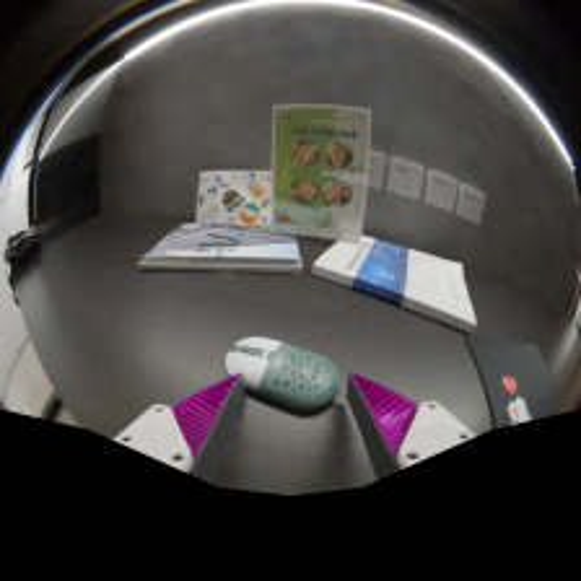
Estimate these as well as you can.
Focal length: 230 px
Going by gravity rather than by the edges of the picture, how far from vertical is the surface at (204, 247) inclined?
around 89 deg
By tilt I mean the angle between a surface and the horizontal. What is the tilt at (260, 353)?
around 15 deg
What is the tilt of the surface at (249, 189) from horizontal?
around 75 deg
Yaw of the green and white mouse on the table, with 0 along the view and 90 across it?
around 75 deg
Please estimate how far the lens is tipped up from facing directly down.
around 58 deg
